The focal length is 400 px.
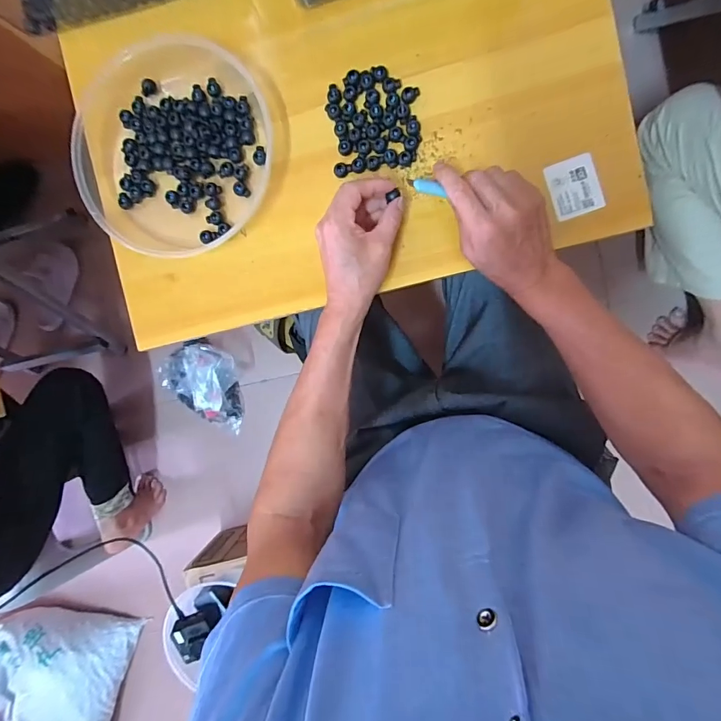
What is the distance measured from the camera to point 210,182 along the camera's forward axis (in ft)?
1.528

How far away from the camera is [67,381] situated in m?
0.836

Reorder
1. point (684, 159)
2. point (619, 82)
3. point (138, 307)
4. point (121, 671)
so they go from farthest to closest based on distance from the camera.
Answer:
1. point (121, 671)
2. point (684, 159)
3. point (138, 307)
4. point (619, 82)

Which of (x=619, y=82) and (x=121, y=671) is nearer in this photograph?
(x=619, y=82)

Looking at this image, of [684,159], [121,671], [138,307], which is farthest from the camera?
[121,671]

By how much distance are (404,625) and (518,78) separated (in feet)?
1.679

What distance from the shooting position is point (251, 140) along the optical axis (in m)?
0.457

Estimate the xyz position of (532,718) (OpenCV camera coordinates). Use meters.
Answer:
(0.071, 0.148, 0.167)

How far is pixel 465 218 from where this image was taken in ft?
1.255

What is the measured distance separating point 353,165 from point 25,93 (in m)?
1.103

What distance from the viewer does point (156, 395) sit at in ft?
3.475

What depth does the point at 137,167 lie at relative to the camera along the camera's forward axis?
472mm

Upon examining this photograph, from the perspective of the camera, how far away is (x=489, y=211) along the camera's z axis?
0.370 metres

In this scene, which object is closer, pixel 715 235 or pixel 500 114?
pixel 500 114

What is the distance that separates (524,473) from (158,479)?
1.041 m

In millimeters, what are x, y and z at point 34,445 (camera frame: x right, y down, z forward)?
(-649, 169, 801)

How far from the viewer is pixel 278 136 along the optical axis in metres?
0.462

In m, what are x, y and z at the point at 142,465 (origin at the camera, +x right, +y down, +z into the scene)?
(-0.618, 0.298, 1.145)

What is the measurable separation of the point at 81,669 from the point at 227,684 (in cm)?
115.8

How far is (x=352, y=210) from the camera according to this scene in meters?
0.382

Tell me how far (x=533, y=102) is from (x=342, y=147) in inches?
8.19

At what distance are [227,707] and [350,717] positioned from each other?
8.2 centimetres

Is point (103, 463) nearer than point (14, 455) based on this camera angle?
No
